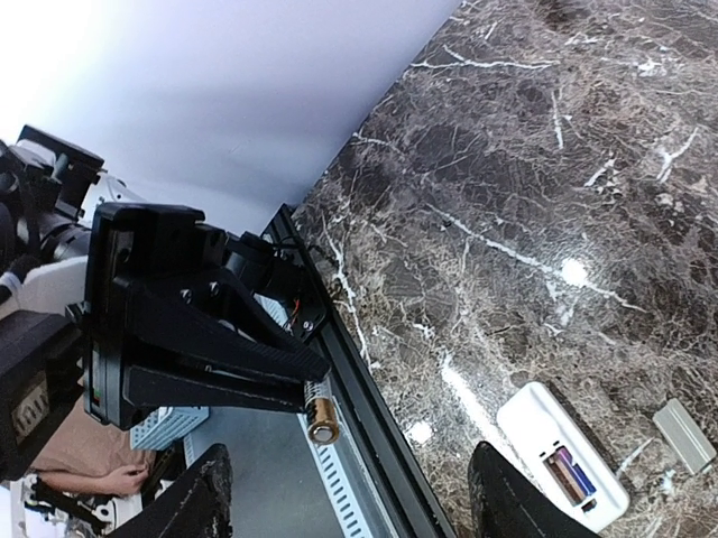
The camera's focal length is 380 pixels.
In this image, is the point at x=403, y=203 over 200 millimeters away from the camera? Yes.
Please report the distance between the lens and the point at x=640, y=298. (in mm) Roughly 241 millimeters.
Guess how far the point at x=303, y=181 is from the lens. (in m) It's about 0.712 meters away.
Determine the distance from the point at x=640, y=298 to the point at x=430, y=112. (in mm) roughly 383 millimeters
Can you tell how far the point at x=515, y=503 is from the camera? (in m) Estimated at 0.062 meters.
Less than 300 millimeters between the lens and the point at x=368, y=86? No.
